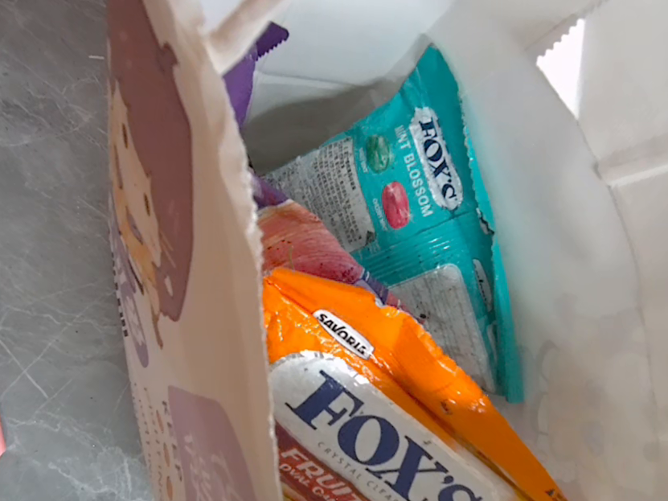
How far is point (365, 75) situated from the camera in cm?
23.2

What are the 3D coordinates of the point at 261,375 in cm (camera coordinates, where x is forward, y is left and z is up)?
(7.9, 1.1, -1.8)

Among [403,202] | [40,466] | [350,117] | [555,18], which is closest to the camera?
[555,18]

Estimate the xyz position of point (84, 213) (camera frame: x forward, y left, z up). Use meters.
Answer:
(0.317, 0.150, 0.020)

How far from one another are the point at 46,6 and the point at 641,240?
0.332m

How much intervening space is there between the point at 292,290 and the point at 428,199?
89mm

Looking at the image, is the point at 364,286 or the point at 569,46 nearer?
the point at 569,46

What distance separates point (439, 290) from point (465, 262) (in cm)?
1.5

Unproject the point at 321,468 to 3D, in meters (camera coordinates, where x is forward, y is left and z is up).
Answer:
(0.174, 0.005, -0.068)

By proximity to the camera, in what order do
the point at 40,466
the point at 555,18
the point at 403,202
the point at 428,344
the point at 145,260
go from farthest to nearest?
the point at 40,466 → the point at 403,202 → the point at 428,344 → the point at 555,18 → the point at 145,260

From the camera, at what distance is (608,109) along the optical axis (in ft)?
0.510

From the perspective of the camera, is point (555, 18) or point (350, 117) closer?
point (555, 18)

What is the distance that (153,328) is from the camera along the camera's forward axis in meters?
0.135

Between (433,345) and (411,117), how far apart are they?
0.310 ft

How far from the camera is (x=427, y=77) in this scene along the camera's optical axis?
8.62 inches

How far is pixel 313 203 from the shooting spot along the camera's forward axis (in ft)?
0.812

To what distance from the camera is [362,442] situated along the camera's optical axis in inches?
6.81

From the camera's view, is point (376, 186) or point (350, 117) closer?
point (376, 186)

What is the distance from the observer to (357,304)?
167 mm

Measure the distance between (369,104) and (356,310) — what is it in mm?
115

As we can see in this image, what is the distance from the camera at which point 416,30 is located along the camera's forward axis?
0.669 ft

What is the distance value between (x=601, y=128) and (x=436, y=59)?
7.4cm

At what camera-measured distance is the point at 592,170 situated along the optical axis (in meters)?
0.170
